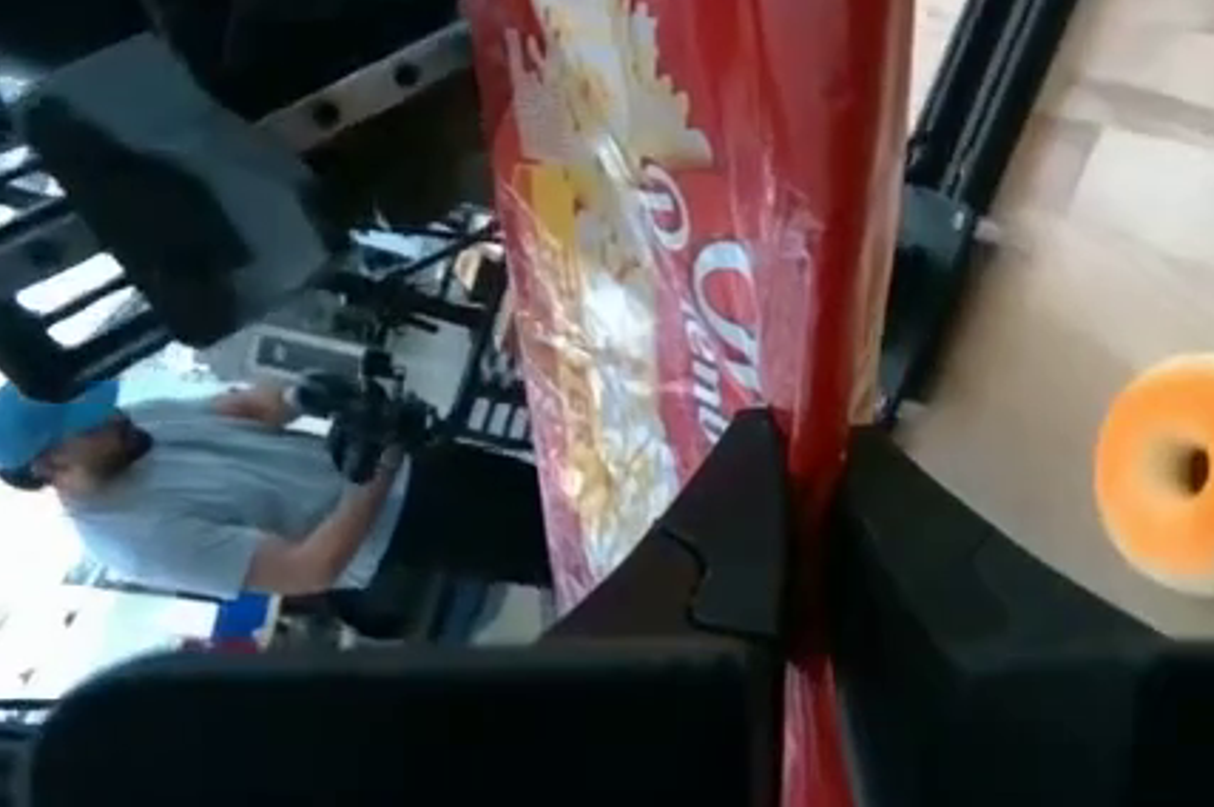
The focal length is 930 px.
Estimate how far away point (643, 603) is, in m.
0.062
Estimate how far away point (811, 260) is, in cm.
8.9
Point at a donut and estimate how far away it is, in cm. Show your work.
Location: (1212, 441)
Edges: (1209, 356), (1209, 595)
Apparent span = 595 - 356 = 239 px
True span ≈ 8.1 cm
Depth = focal length · true span / apparent span = 930 · 8.1 / 239 = 31.5 cm
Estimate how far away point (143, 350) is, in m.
0.202
